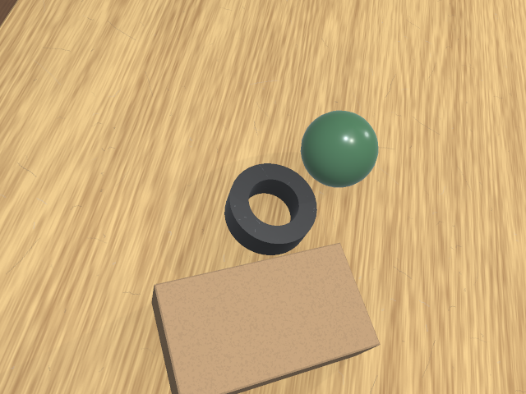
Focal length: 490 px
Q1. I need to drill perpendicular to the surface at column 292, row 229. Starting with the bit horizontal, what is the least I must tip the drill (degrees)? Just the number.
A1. 90

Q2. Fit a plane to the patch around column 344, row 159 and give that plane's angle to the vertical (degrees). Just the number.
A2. 40

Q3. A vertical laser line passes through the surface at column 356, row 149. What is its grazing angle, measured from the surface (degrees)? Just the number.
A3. 56

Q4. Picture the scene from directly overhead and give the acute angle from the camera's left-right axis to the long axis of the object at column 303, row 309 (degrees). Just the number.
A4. 18

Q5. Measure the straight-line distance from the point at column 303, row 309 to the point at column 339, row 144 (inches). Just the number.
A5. 4

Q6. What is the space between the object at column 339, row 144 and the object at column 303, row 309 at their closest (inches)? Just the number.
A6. 2

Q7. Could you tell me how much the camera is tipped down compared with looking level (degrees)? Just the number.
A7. 59

